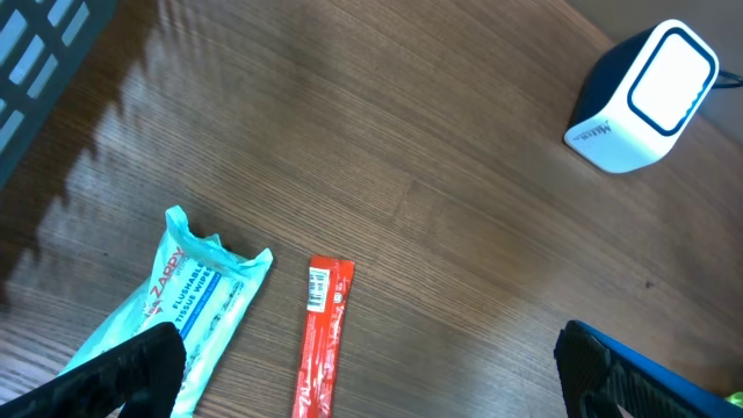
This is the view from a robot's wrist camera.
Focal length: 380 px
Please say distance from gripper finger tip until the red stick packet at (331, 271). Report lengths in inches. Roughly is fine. 8 in.
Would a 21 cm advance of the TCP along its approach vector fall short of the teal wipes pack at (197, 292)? No.
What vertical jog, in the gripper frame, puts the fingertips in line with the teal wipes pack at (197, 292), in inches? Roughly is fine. Down: 3 in.
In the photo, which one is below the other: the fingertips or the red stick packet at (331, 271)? The fingertips.
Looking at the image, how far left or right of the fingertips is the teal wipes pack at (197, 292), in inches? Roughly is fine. Left: 4 in.
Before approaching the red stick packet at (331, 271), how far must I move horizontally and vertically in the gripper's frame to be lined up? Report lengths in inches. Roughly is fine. Left: 1 in; down: 4 in.
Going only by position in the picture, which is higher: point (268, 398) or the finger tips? The finger tips.
